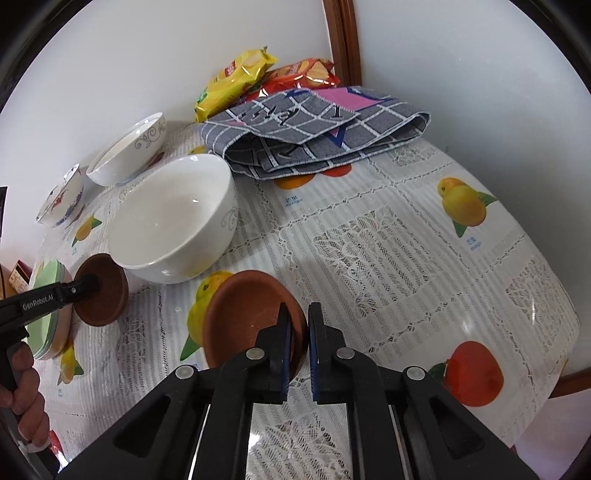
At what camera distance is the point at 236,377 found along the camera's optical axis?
6.5 centimetres

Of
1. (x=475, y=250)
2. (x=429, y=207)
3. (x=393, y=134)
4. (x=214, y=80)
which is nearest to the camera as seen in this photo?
(x=475, y=250)

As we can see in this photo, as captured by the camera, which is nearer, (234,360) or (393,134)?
(234,360)

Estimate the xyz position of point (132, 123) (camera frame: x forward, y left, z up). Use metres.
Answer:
(0.364, 0.397, 0.302)

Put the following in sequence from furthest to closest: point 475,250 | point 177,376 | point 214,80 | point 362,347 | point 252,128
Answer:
point 214,80 → point 252,128 → point 475,250 → point 362,347 → point 177,376

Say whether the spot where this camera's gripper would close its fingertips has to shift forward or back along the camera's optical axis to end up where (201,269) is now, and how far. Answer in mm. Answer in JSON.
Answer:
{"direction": "forward", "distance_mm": 26}

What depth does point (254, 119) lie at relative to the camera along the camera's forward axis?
0.869ft

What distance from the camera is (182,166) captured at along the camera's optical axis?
18.9cm

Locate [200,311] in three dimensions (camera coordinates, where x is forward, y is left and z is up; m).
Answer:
(0.163, 0.078, -0.047)

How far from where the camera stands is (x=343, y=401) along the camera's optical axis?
0.216ft

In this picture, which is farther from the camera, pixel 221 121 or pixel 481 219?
pixel 221 121

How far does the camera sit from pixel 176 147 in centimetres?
35.1

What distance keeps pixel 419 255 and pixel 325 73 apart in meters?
0.336

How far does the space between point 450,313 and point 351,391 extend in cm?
11.2

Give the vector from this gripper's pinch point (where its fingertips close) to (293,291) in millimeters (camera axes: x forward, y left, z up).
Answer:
(32, 6, 8)

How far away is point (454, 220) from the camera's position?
17.3 centimetres

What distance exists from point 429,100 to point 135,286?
0.537m

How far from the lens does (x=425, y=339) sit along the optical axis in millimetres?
126

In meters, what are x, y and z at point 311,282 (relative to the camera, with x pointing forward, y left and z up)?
(0.163, -0.008, -0.022)

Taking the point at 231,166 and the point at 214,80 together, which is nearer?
the point at 231,166

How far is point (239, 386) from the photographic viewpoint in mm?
61

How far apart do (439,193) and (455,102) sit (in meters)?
0.240

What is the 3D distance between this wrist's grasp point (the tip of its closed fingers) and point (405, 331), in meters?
0.070

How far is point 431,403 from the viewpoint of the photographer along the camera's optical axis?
0.052 meters

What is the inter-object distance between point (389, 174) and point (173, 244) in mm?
227

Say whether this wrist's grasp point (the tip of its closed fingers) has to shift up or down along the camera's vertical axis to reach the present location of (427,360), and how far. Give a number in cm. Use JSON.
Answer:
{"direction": "down", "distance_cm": 3.3}

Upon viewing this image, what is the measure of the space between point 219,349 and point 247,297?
0.119 feet
